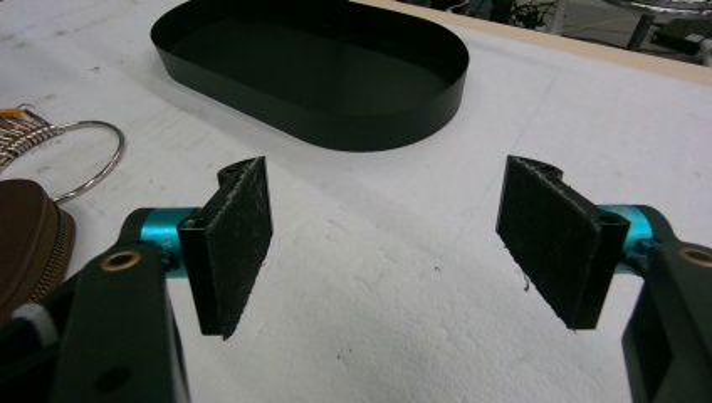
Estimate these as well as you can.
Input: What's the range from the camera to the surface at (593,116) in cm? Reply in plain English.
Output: 25.4cm.
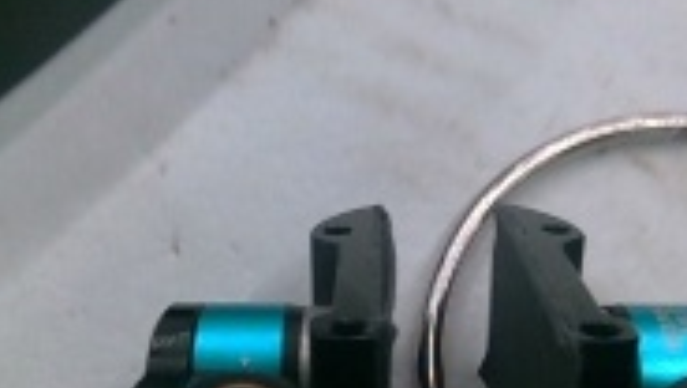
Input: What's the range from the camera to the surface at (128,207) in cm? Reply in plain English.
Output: 11.7cm.
